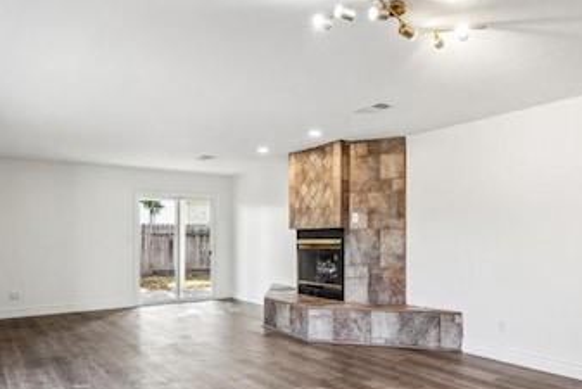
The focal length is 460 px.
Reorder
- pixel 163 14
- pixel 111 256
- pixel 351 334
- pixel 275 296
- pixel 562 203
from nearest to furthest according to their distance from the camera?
pixel 163 14, pixel 562 203, pixel 351 334, pixel 275 296, pixel 111 256

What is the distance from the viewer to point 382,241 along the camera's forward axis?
5.71m

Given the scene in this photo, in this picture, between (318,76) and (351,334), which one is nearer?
(318,76)

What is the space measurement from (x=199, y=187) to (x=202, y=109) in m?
4.76

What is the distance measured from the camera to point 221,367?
14.4ft

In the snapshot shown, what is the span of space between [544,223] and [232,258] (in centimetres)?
648

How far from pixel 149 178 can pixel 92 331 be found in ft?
10.6

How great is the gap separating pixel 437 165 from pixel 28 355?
196 inches

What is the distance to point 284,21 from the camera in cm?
274

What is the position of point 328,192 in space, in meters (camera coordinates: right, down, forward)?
(0.53, 0.01, 6.12)

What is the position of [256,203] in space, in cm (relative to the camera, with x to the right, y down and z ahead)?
(-61, 21, 882)

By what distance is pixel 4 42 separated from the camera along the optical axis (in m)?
3.14

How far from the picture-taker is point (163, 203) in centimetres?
902

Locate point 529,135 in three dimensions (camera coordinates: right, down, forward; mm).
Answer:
(2336, -556, 4369)

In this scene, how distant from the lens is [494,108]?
443 centimetres

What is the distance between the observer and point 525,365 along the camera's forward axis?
162 inches

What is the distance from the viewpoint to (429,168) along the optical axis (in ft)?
17.6

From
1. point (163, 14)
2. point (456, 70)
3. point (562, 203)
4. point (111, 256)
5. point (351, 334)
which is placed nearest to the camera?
point (163, 14)

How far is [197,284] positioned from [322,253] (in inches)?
148

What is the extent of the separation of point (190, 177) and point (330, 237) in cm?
397

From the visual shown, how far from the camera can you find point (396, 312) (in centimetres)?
512

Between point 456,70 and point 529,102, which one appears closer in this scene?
point 456,70

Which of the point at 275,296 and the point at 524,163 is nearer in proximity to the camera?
the point at 524,163
